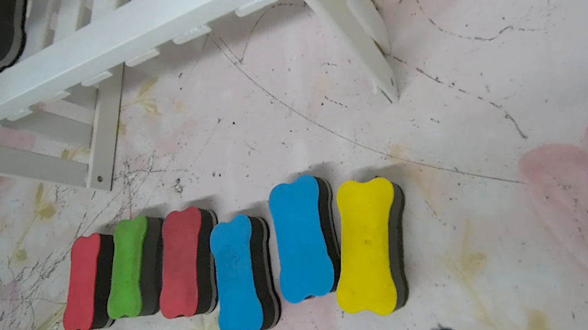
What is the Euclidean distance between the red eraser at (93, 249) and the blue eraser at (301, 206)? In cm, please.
about 20.3cm
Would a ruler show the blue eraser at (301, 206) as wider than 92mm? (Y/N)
N
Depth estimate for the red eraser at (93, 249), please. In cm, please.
about 32.7cm
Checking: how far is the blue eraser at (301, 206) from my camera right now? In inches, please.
about 10.0in
